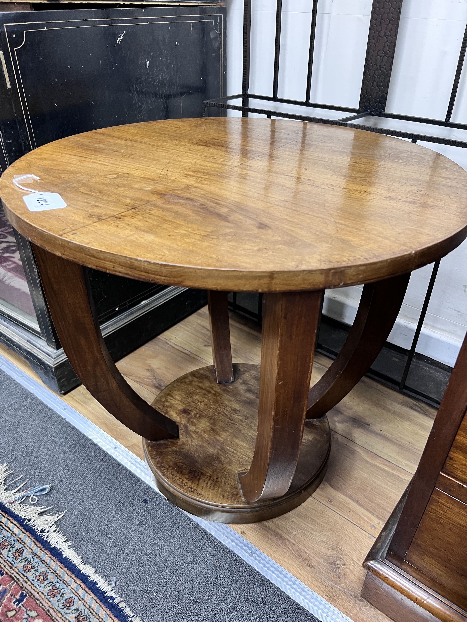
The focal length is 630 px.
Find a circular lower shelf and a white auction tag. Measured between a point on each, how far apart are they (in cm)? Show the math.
Circular lower shelf: pixel (225, 449), depth: about 126.7 cm
White auction tag: pixel (43, 201), depth: about 86.8 cm
Difference in the image plane: about 49.8 cm
Depth difference = 126.7 - 86.8 = 39.9 cm
Total distance = sqrt(difference in the image plane^2 + depth difference^2) = sqrt(49.8^2 + 39.9^2) = 63.8 cm
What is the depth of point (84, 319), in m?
1.041
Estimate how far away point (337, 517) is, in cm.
120.5
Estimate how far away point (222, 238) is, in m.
0.792
